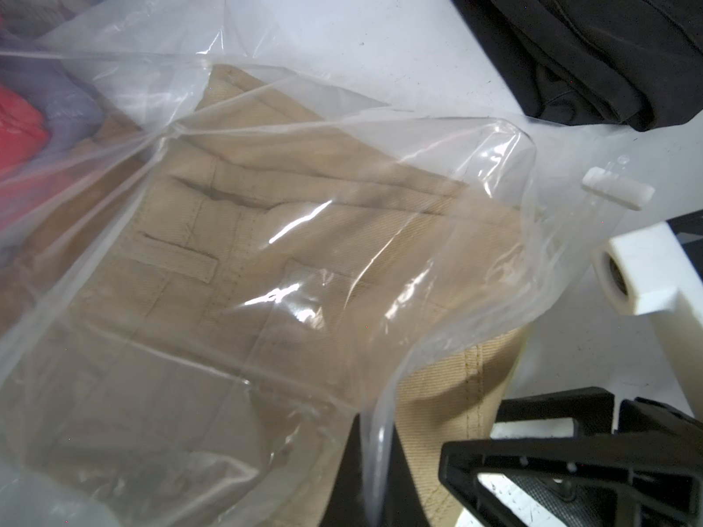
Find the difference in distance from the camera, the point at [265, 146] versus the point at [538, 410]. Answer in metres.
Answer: Roughly 0.046 m
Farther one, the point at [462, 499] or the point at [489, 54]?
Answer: The point at [489, 54]
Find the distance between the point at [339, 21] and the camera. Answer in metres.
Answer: Roughly 0.291 m
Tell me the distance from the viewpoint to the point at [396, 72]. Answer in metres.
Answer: Roughly 0.270 m
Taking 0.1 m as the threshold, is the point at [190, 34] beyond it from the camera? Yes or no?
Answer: Yes
